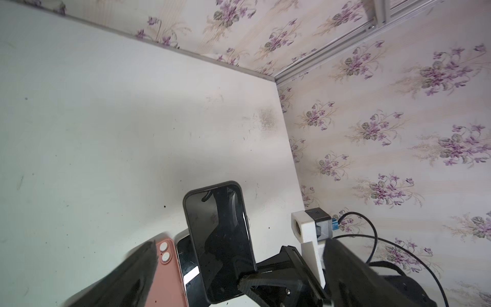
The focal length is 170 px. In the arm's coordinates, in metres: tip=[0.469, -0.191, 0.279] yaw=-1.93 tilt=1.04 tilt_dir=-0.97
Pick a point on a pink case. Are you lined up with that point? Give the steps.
Pink case: at (167, 292)
Spot straight below the gripper: (122, 226)
Offset right in the image ~ 0.089 m
Offset up in the image ~ -0.107 m
Image right, in the arm's axes = (cos(yaw), sin(yaw)) = (cos(-1.93), sin(-1.93)) = (-0.352, -0.936)
Image up, in the arm's axes = (-sin(yaw), cos(yaw)) = (0.936, -0.352)
Move = offset right * image right + offset up * image up = 0.089 * (-0.352, -0.936) + (-0.107) * (0.936, -0.352) = (-0.131, -0.046) m
Goal = tip + move = (0.469, -0.191) + (-0.131, -0.046) = (0.338, -0.237) m
Length of the move = sqrt((-0.131)**2 + (-0.046)**2) = 0.139 m
Lined up (within 0.02 m)? 0.139 >= 0.02, so no
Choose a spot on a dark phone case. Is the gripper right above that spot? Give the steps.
Dark phone case: at (222, 184)
Spot straight below the gripper: (122, 226)
Offset right in the image ~ 0.063 m
Offset up in the image ~ 0.049 m
Image right, in the arm's axes = (cos(yaw), sin(yaw)) = (cos(-1.93), sin(-1.93)) = (-0.352, -0.936)
Image up, in the arm's axes = (-sin(yaw), cos(yaw)) = (0.936, -0.352)
Move = offset right * image right + offset up * image up = 0.063 * (-0.352, -0.936) + 0.049 * (0.936, -0.352) = (0.024, -0.076) m
Goal = tip + move = (0.469, -0.191) + (0.024, -0.076) = (0.493, -0.267) m
Length of the move = sqrt(0.024**2 + (-0.076)**2) = 0.080 m
Lined up (within 0.02 m)? 0.080 >= 0.02, so no
